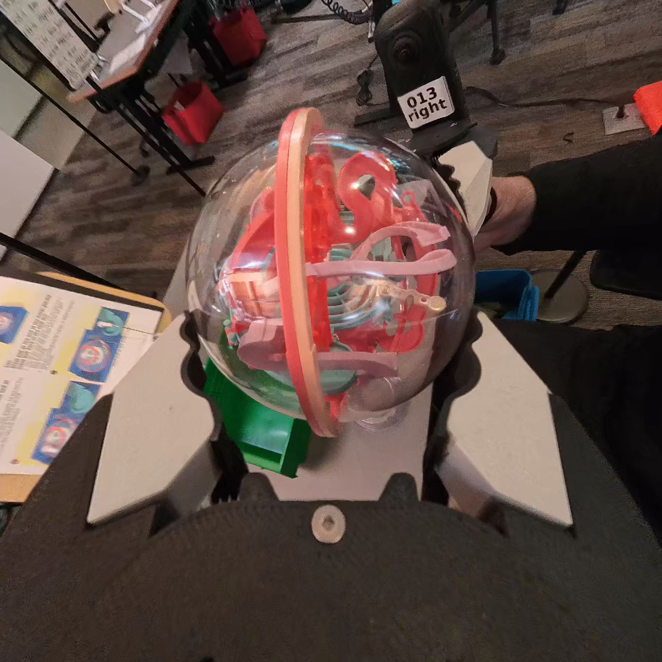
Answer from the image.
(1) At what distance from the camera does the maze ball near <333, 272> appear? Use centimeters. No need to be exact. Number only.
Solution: 10
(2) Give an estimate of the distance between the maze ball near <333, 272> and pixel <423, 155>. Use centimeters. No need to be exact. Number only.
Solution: 18
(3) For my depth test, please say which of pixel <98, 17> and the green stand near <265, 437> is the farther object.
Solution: pixel <98, 17>
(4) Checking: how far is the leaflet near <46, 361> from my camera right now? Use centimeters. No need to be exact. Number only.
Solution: 44
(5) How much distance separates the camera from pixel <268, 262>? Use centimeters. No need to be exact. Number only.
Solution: 10
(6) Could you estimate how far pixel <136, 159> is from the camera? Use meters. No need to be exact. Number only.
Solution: 2.95
